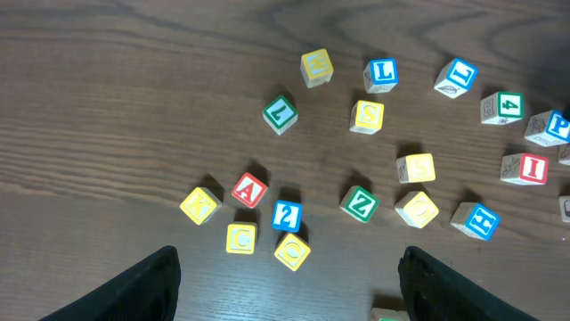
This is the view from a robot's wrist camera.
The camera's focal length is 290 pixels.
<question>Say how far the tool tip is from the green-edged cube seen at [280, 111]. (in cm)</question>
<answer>24.8 centimeters in a straight line.</answer>
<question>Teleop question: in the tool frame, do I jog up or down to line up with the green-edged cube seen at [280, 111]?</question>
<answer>It's down in the gripper's frame.</answer>
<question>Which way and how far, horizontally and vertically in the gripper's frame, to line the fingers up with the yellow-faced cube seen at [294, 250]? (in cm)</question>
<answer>You'd move 0.8 centimeters right and 14.9 centimeters down.</answer>
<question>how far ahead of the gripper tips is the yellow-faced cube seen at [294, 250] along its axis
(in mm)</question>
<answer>About 165 millimeters.</answer>
